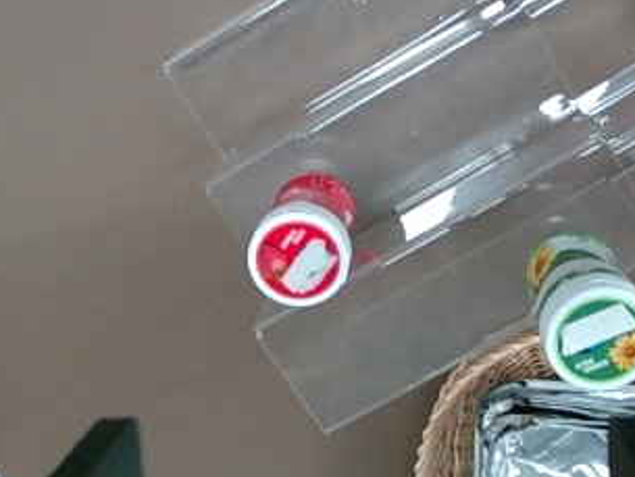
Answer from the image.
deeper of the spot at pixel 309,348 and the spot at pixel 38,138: spot at pixel 38,138
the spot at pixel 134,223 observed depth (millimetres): 614
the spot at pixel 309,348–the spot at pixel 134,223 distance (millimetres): 177
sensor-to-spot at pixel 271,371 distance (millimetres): 646
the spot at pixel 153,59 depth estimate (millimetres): 569
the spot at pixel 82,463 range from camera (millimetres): 134
